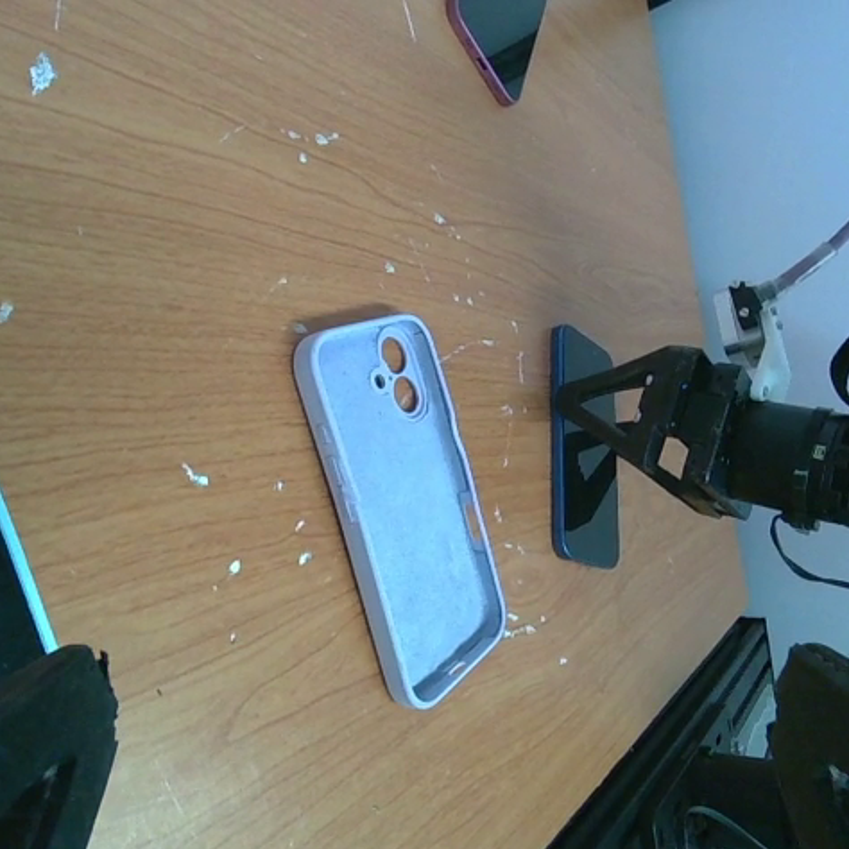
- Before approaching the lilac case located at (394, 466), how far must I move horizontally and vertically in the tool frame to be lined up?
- Left by 18mm; down by 62mm
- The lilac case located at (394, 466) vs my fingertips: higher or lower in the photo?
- Higher
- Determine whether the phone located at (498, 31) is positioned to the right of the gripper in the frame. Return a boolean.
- True
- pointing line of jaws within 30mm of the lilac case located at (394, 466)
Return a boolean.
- False
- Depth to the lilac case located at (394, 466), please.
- 288mm
